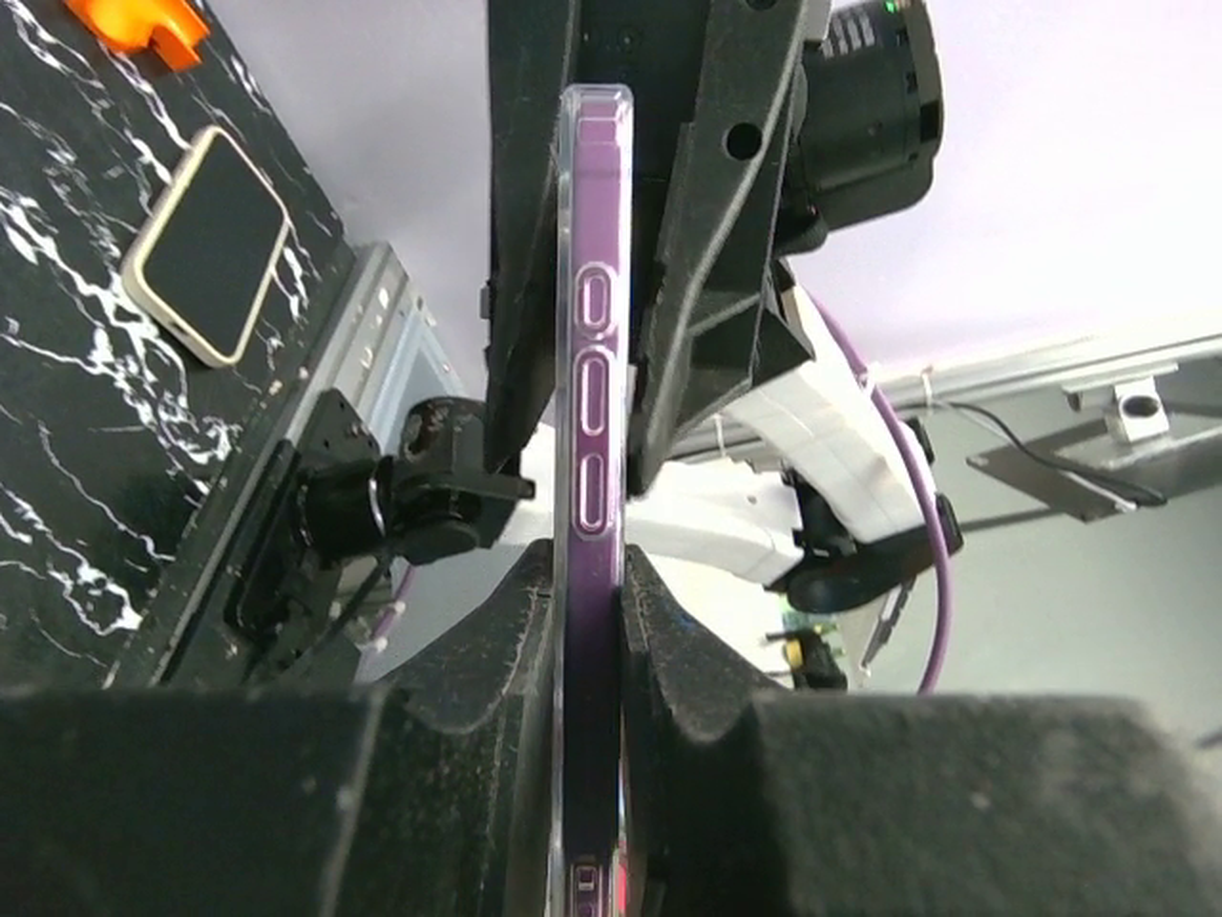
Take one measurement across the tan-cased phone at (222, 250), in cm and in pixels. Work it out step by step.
Real span ≈ 8.5 cm
Endpoints: (152, 210), (271, 279)
Apparent span = √((271 - 152)² + (279 - 210)²) = 138 px
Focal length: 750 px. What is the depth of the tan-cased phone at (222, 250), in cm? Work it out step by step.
Distance from the camera = focal length · real span / apparent span = 750 · 8.5 / 138 = 46.2 cm
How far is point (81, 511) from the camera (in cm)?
33.0
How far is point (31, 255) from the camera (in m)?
0.333
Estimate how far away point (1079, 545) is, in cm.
255.2
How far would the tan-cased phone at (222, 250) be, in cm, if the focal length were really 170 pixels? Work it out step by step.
Distance from the camera = focal length · real span / apparent span = 170 · 8.5 / 138 = 10.5 cm
